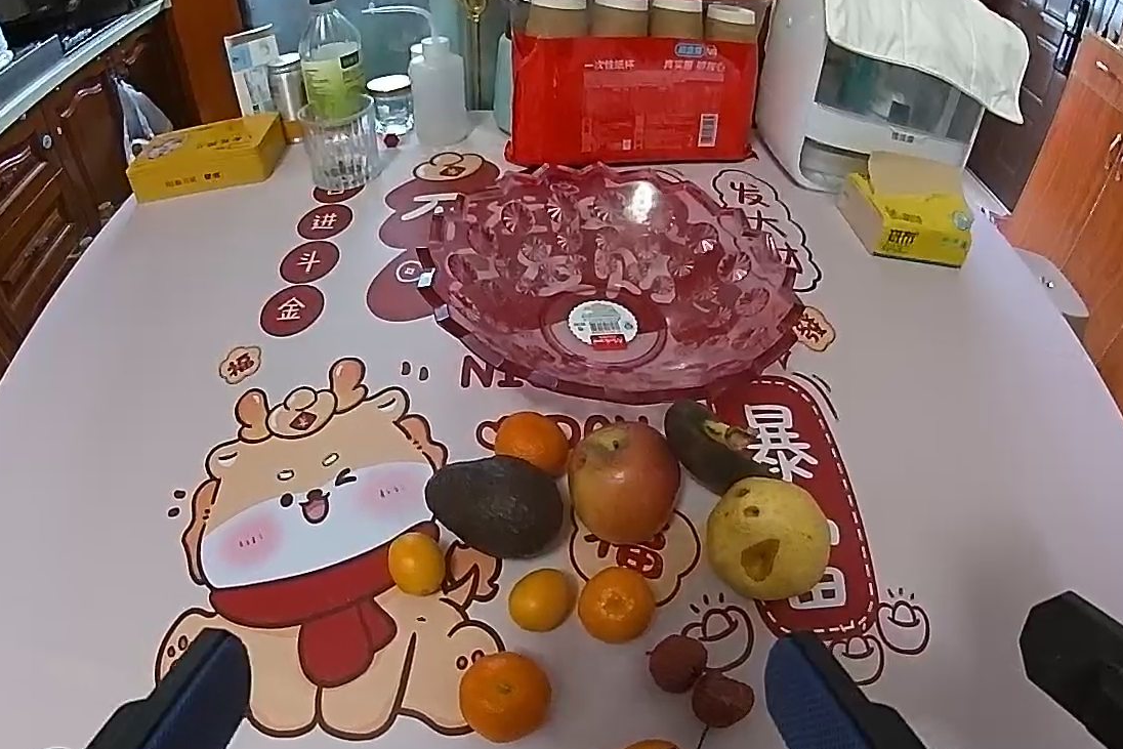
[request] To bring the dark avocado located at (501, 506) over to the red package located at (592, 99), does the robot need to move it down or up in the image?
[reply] Up
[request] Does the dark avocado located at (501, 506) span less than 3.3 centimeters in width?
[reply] No
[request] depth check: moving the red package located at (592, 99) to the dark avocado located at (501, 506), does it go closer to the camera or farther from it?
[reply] Closer
